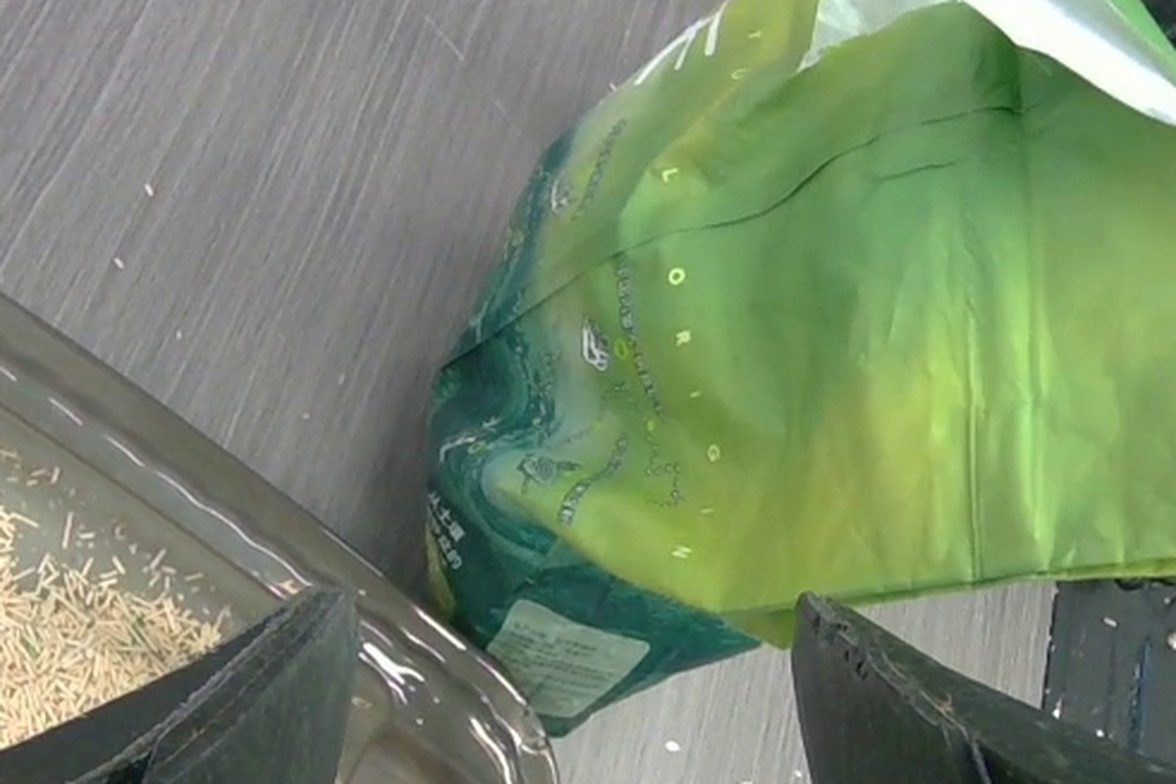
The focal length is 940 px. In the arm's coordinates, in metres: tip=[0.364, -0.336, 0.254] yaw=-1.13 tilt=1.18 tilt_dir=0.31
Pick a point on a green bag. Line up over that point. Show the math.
Green bag: pixel (911, 292)
Spot straight below the gripper: (423, 687)
Offset right in the image ≈ 0.057 m
Offset up in the image ≈ 0.056 m
Image right, in the arm's axes = (cos(yaw), sin(yaw)) = (cos(-1.13), sin(-1.13)) = (0.427, -0.904)
Image up, in the arm's axes = (-sin(yaw), cos(yaw)) = (0.904, 0.427)
Move = offset right × image right + offset up × image up = 0.057 × (0.427, -0.904) + 0.056 × (0.904, 0.427) = (0.075, -0.028) m
New position = tip + move = (0.364, -0.336) + (0.075, -0.028) = (0.439, -0.364) m
Length of the move = √(0.075² + (-0.028)²) = 0.080 m
Lined up already (within 0.02 m)? 0.080 ≥ 0.02, so no
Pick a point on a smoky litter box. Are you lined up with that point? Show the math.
Smoky litter box: pixel (34, 555)
Spot straight below the gripper: (423, 687)
Offset right in the image ≈ -0.130 m
Offset up in the image ≈ 0.047 m
Image right, in the arm's axes = (cos(yaw), sin(yaw)) = (cos(-1.13), sin(-1.13)) = (0.427, -0.904)
Image up, in the arm's axes = (-sin(yaw), cos(yaw)) = (0.904, 0.427)
Move = offset right × image right + offset up × image up = -0.130 × (0.427, -0.904) + 0.047 × (0.904, 0.427) = (-0.013, 0.138) m
New position = tip + move = (0.364, -0.336) + (-0.013, 0.138) = (0.351, -0.198) m
Length of the move = √((-0.013)² + 0.138²) = 0.139 m
Lined up (within 0.02 m)? 0.139 ≥ 0.02, so no
